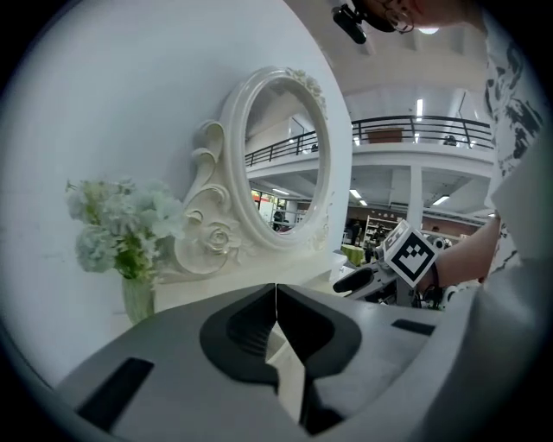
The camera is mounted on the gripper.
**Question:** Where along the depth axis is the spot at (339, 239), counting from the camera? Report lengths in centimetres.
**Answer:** 95.3cm

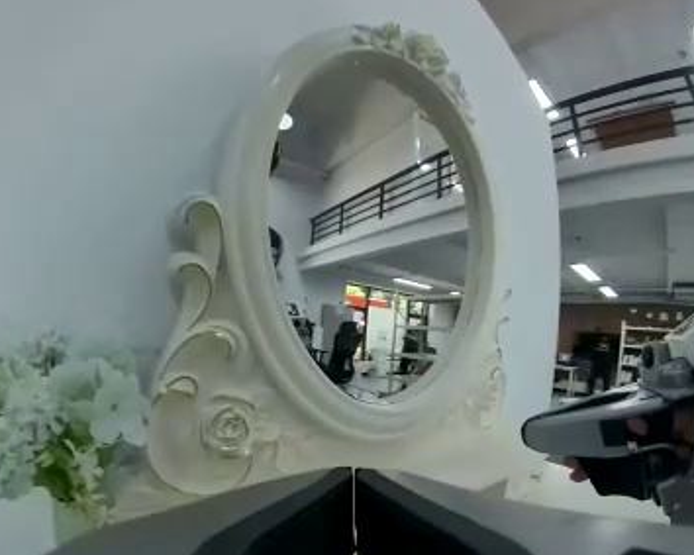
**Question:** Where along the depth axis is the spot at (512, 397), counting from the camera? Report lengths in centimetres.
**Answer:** 62.9cm

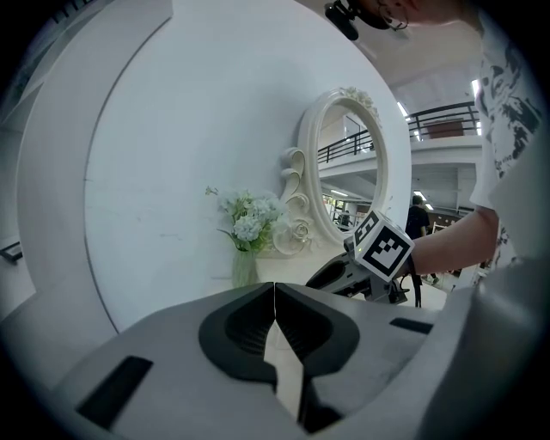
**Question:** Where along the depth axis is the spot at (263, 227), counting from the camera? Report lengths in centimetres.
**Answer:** 24.1cm

